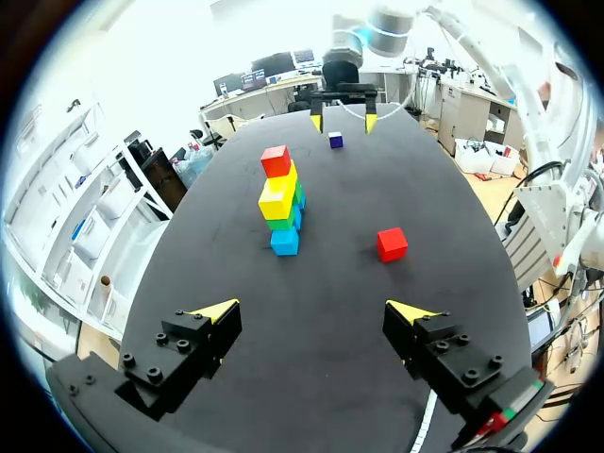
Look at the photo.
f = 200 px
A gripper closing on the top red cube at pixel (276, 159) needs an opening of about 3 cm.
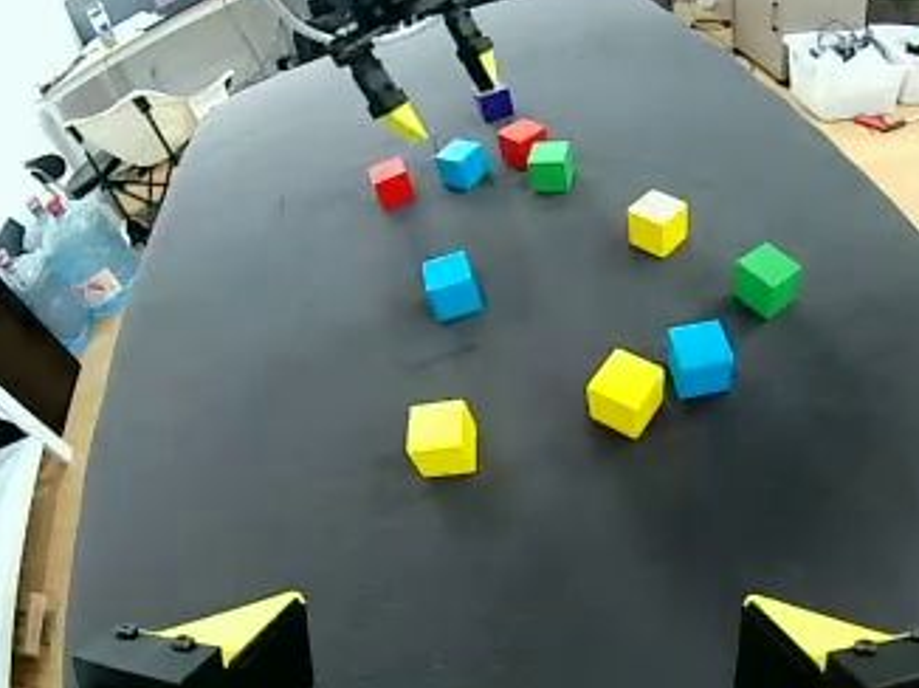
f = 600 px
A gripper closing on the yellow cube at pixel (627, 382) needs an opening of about 4 cm.
